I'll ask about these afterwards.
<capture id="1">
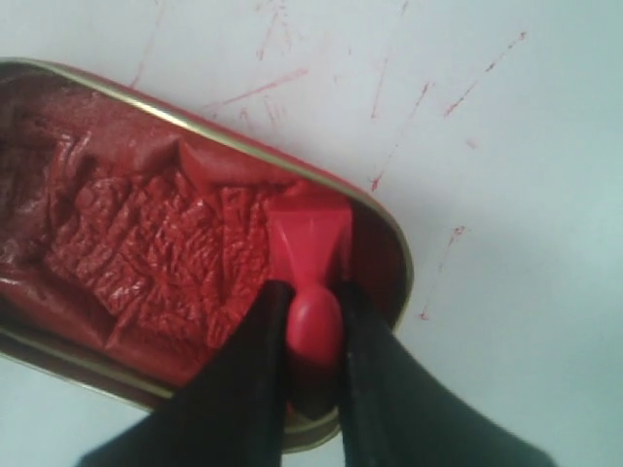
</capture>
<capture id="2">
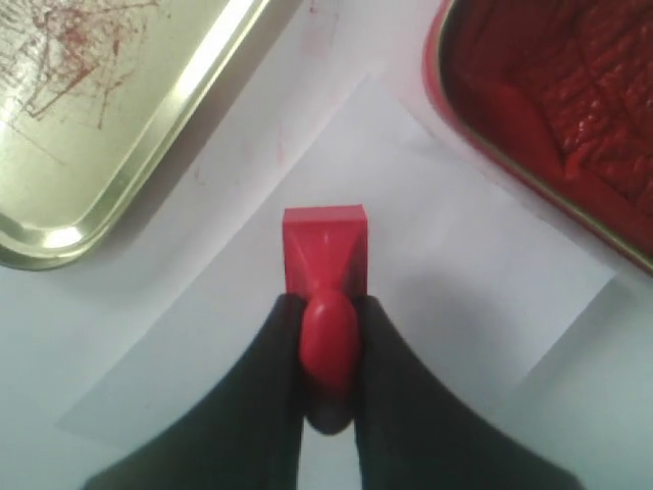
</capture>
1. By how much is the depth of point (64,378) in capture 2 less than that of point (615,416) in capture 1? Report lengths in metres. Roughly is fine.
0.05 metres
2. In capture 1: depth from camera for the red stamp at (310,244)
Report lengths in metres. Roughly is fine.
0.11 metres
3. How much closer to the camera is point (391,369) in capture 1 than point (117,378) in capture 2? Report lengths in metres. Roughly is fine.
0.09 metres
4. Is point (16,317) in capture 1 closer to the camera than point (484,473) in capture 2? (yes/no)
no
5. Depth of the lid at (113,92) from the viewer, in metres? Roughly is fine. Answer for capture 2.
0.15 metres
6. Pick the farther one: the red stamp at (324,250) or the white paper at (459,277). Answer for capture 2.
the white paper
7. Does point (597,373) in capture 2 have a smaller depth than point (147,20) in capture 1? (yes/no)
no
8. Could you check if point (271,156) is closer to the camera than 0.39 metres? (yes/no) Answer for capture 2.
yes
